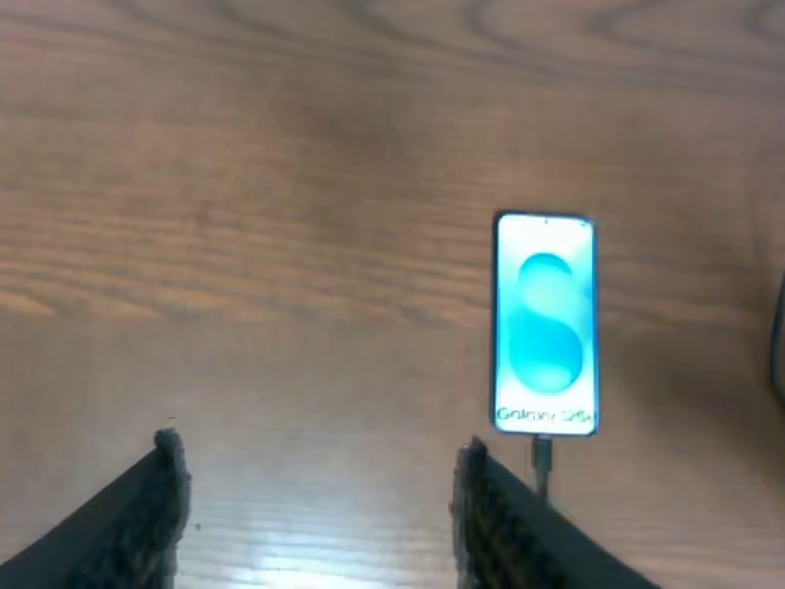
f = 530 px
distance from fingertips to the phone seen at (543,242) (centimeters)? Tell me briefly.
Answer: Close to 34.1 cm.
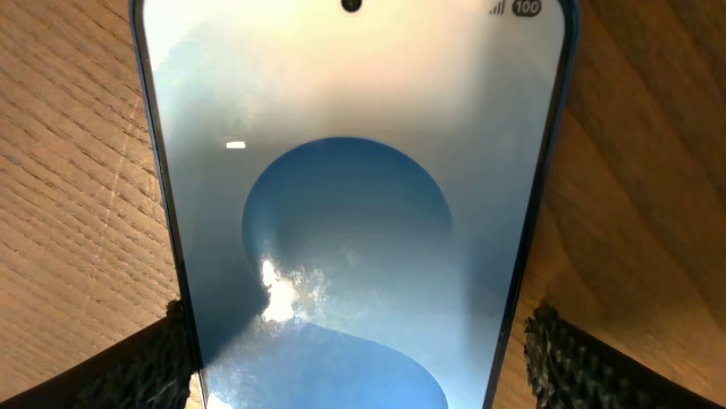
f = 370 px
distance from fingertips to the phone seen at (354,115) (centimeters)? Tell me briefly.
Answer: Close to 5.8 cm.
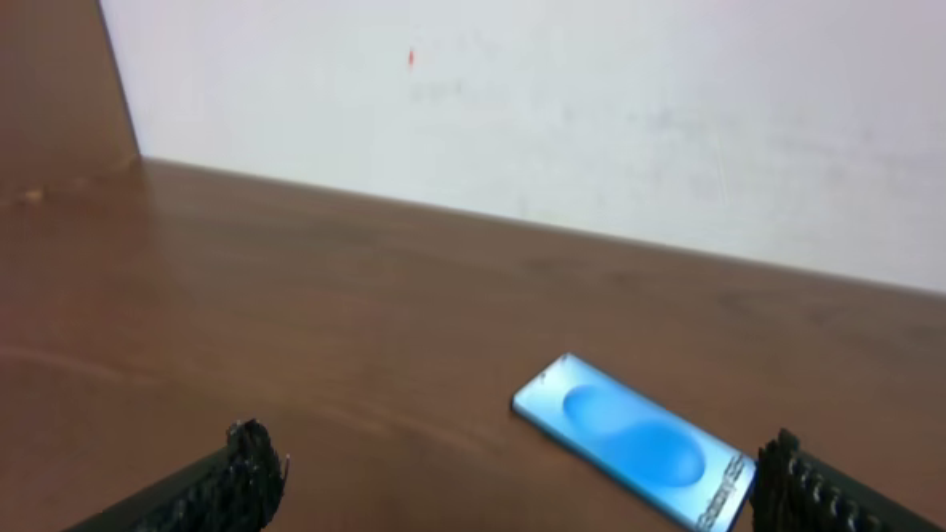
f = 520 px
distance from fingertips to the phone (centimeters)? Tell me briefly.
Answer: Close to 27.2 cm.
